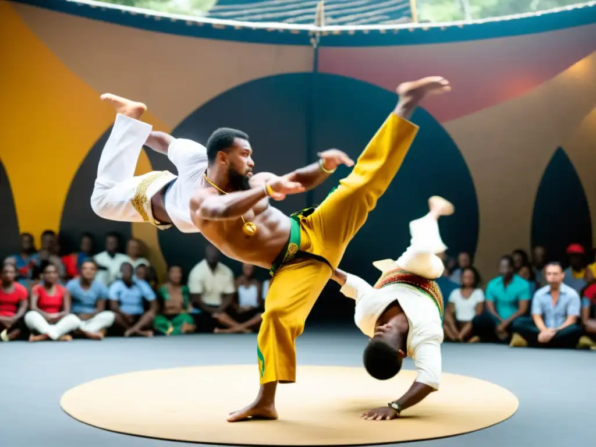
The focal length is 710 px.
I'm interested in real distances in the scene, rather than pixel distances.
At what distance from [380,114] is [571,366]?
163 inches

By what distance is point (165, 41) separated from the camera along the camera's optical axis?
27.0 feet

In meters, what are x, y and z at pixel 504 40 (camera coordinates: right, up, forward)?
(2.35, 2.08, 8.13)

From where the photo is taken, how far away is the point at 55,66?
320 inches

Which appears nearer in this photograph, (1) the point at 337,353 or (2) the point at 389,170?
(2) the point at 389,170

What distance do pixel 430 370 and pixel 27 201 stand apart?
6.19m

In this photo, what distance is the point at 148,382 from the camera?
179 inches

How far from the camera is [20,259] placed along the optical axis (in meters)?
7.94

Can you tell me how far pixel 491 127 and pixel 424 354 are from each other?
547 cm

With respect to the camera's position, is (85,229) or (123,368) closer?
(123,368)

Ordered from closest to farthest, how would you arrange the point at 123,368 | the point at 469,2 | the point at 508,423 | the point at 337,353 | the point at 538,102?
the point at 508,423 → the point at 123,368 → the point at 337,353 → the point at 538,102 → the point at 469,2

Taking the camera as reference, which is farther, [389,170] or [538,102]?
[538,102]

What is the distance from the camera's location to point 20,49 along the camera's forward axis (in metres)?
7.98

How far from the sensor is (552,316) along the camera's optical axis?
6656mm

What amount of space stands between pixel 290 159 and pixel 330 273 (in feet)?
16.7

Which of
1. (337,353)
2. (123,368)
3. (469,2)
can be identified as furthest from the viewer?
(469,2)

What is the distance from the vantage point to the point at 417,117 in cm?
867

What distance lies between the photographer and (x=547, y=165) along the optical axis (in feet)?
27.2

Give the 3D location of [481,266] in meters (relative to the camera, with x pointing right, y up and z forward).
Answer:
(2.20, -0.52, 8.57)

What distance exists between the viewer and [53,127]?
325 inches

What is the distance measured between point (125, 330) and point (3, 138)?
2712 mm

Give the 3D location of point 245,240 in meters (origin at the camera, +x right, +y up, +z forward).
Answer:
(-0.27, -0.09, 3.64)

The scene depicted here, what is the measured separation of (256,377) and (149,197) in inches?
58.0
